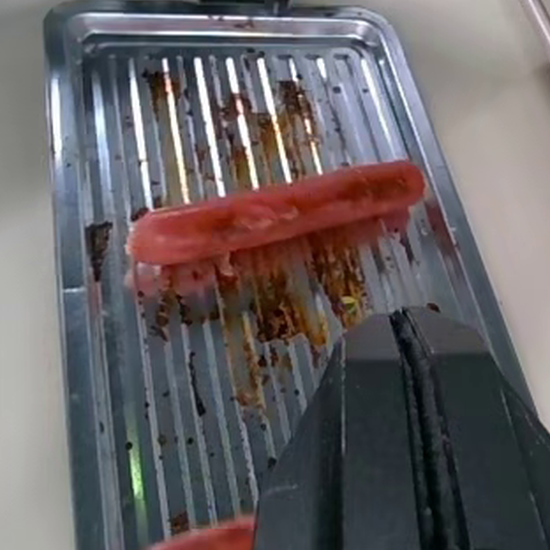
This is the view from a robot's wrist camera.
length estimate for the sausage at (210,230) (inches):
4
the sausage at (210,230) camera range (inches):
9
